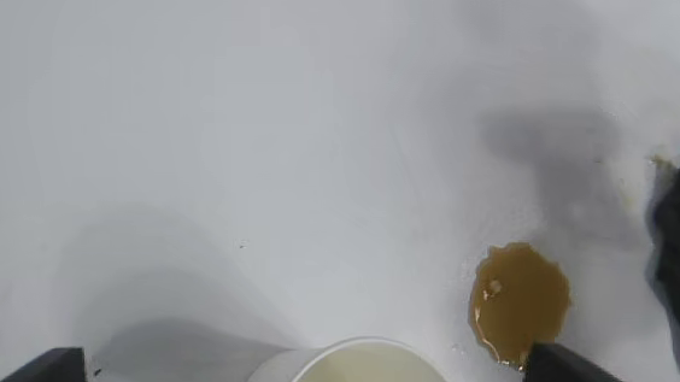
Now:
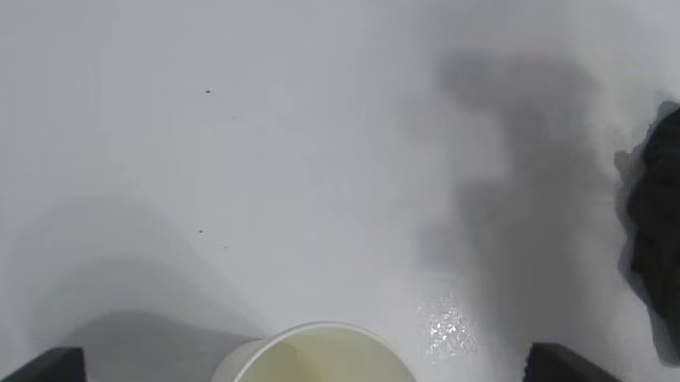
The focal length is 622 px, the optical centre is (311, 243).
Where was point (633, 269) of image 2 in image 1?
[658, 278]
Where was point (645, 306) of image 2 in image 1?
[668, 316]
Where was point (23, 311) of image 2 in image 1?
[61, 318]
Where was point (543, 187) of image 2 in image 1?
[569, 197]
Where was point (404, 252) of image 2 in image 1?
[433, 261]
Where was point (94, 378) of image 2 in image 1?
out of view
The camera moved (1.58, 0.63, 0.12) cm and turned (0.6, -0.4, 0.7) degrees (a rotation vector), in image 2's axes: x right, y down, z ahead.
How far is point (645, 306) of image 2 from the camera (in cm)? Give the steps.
Same point in image 1: (668, 316)
Lens distortion: small
Without the rotation = (668, 316) rotated by (-0.6, 0.4, -0.7) degrees = (675, 319)
Parallax in x = 675 − 645 = 30 px
Pixels from centre = 675 − 311 = 364 px
Depth = (focal length × move right − pixels from centre × move ahead) / parallax = (622 × 1.58 − 364 × 0.12) / 30 = (982.76 − 43.68) / 30 = 939.08 / 30 = 31.3 cm
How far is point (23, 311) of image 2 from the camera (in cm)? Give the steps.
Same point in image 1: (61, 318)
Lens distortion: small
Without the rotation = (61, 318) rotated by (-0.6, 0.4, -0.7) degrees = (67, 327)
Parallax in x = 67 − 23 = 44 px
Pixels from centre = 67 − 311 = -244 px
Depth = (focal length × move right − pixels from centre × move ahead) / parallax = (622 × 1.58 − (-244) × 0.12) / 44 = (982.76 − (-29.28)) / 44 = 1012.04 / 44 = 23.0 cm
